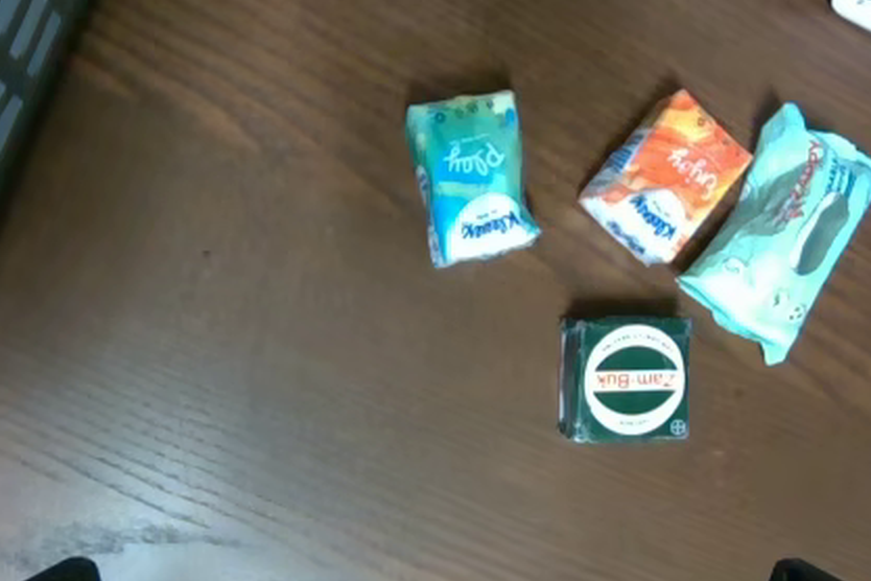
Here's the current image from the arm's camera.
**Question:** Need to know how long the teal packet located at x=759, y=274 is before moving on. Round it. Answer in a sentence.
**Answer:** The estimate for the length of the teal packet located at x=759, y=274 is 4 inches.

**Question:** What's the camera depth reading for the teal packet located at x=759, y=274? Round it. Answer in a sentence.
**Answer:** Seen from the camera, the teal packet located at x=759, y=274 lies at a depth of 13 inches.

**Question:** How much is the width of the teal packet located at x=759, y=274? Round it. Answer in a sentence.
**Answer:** The estimated width of the teal packet located at x=759, y=274 is 2 inches.

